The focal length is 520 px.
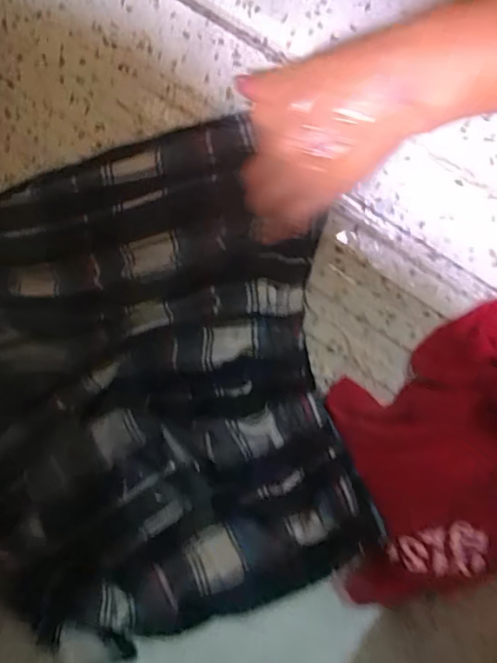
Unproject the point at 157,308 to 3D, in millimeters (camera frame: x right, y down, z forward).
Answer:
(-77, -20, 429)

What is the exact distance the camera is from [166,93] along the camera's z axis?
37.8cm

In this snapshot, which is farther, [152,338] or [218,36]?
[152,338]

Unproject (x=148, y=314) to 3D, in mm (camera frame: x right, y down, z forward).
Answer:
(-85, -15, 432)

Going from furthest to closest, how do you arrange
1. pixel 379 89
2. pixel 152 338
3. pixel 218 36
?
pixel 152 338 → pixel 218 36 → pixel 379 89

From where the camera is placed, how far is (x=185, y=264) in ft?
1.357

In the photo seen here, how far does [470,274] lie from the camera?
374 mm

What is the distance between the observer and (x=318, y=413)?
423 millimetres

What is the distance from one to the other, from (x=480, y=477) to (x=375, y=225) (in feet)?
0.595

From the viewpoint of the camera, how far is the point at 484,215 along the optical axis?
360 mm

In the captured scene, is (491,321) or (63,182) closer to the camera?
(491,321)

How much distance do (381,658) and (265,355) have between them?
0.806 feet

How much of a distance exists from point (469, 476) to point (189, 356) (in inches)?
8.67

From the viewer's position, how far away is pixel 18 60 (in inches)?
15.63

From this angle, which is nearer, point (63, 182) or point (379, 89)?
point (379, 89)

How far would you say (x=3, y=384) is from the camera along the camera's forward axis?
46.5 cm

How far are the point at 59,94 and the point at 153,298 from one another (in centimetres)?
18.3

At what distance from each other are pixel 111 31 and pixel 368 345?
0.310 meters

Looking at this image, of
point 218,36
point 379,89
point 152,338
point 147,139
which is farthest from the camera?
point 152,338

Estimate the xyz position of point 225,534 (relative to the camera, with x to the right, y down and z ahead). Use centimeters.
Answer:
(-2.1, 17.2, 45.7)

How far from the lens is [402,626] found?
1.387 ft

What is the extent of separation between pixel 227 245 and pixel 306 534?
9.50 inches

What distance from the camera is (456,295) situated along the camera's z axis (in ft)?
1.254
